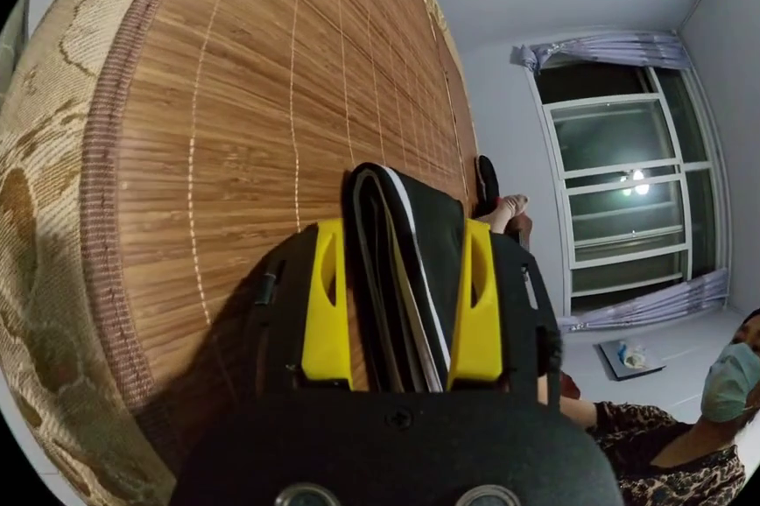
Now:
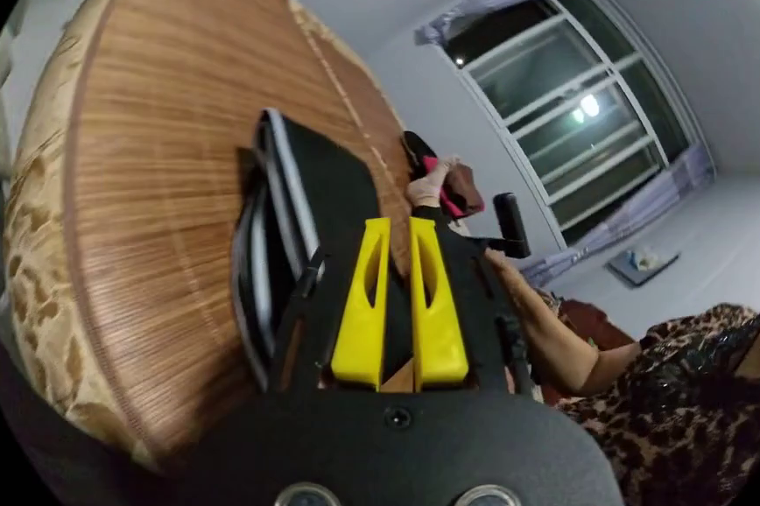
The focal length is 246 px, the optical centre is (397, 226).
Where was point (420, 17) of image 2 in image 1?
[525, 37]
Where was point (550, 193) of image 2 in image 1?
[577, 259]
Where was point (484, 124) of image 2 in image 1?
[546, 169]
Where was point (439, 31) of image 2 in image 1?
[537, 58]
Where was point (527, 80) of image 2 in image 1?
[601, 142]
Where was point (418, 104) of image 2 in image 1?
[491, 122]
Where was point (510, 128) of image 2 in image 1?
[567, 182]
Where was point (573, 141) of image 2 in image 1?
[618, 219]
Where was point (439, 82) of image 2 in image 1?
[520, 110]
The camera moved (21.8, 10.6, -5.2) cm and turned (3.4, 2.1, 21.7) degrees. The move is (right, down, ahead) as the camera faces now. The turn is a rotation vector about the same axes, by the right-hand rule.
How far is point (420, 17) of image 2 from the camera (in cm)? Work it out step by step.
Same point in image 1: (525, 37)
Lens distortion: too large to triangulate
Depth by eye ≈ 230.8 cm
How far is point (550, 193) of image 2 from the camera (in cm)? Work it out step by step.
Same point in image 1: (577, 259)
Lens distortion: too large to triangulate
Depth by eye ≈ 234.8 cm
